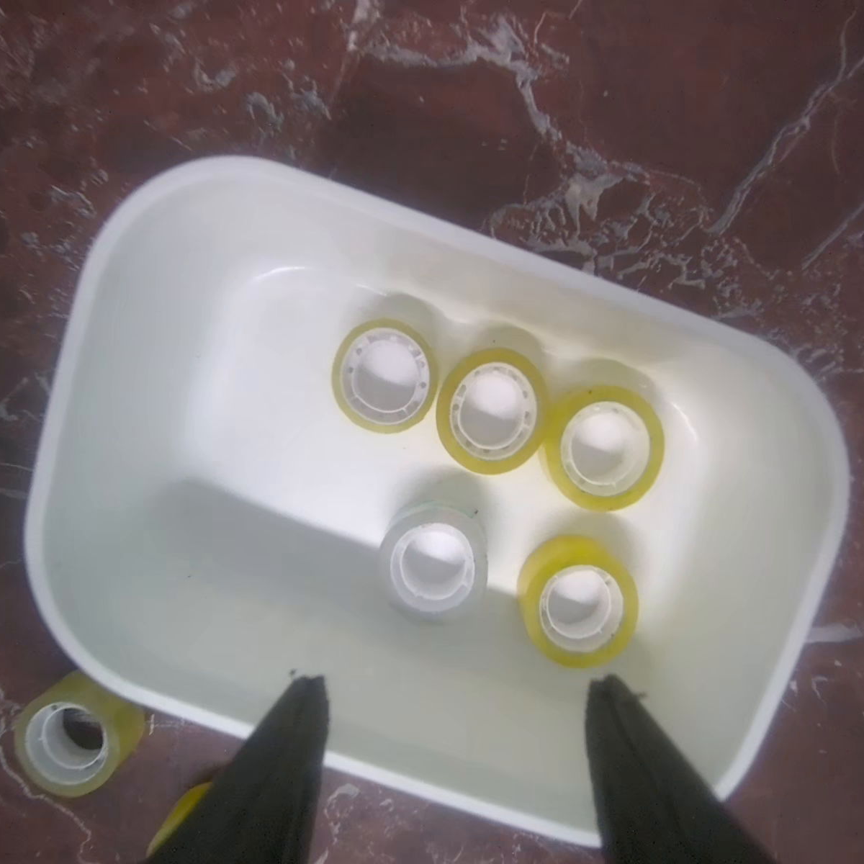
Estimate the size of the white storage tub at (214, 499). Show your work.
True span ≈ 24.6 cm
Edges: (54, 379), (803, 641)
Apparent span = √((803 − 54)² + (641 − 379)²) = 794 px
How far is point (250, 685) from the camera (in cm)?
17.0
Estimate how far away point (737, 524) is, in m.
0.190
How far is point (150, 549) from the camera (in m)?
0.194
